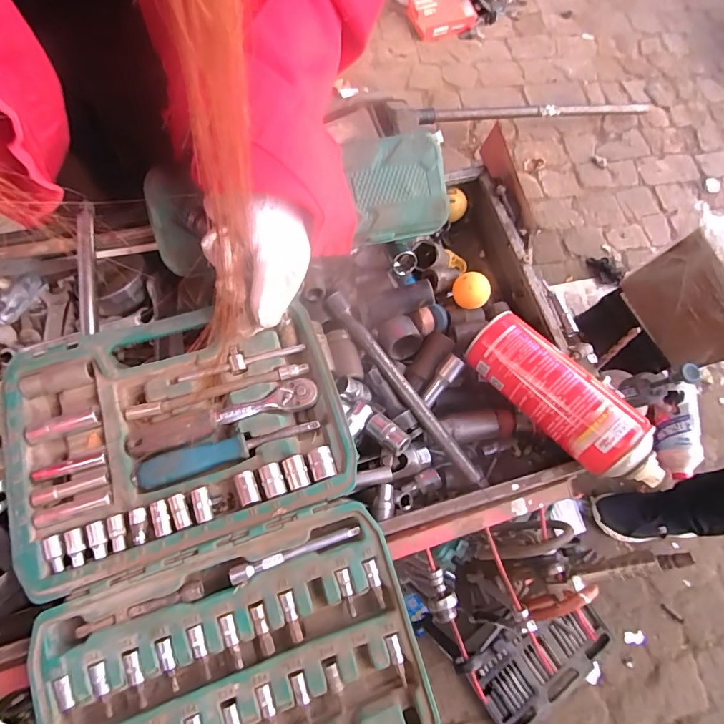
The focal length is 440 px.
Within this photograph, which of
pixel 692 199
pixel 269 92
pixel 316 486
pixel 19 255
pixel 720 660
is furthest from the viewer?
pixel 692 199

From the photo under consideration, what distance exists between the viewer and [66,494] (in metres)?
0.325

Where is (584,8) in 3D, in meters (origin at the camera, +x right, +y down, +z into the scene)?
(0.902, -1.429, 1.778)

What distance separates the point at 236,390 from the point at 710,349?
1061mm

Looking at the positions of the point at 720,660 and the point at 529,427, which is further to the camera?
the point at 720,660

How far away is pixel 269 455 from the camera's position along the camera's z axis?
355mm

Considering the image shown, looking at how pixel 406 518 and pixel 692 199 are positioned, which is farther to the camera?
pixel 692 199

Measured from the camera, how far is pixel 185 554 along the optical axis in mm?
314

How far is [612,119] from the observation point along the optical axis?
1559 millimetres

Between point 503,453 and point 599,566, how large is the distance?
0.423ft

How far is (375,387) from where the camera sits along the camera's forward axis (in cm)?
43.8

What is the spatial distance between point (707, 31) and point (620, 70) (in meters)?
0.490

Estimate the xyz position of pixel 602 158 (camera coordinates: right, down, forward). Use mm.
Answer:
(831, -702, 1516)

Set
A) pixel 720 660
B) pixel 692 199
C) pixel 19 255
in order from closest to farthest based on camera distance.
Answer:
pixel 19 255 < pixel 720 660 < pixel 692 199

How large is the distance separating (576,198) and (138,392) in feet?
5.003

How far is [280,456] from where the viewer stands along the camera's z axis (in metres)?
0.355

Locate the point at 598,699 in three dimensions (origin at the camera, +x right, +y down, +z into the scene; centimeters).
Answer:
(52.0, 74.2, 96.6)

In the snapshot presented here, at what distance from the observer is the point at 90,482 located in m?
0.331

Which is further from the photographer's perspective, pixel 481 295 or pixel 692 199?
pixel 692 199

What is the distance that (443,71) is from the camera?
1.557m

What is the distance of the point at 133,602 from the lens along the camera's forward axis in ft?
1.005

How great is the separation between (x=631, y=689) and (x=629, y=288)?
935mm

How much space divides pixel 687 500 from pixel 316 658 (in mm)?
1072
